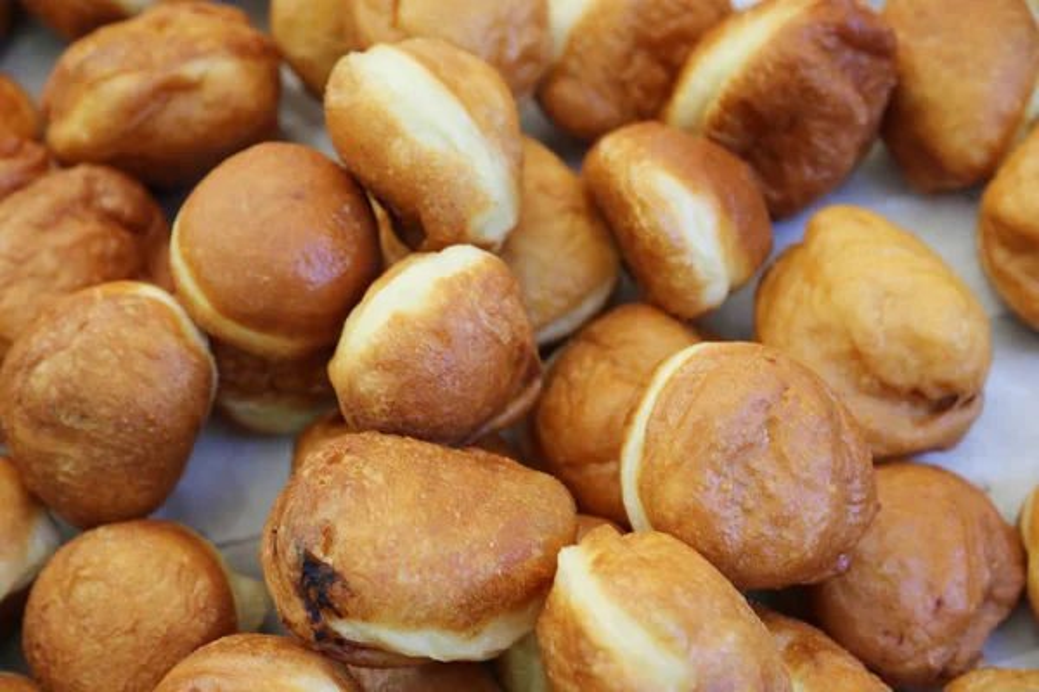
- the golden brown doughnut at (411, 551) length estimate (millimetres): 78
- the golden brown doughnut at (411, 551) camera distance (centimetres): 37
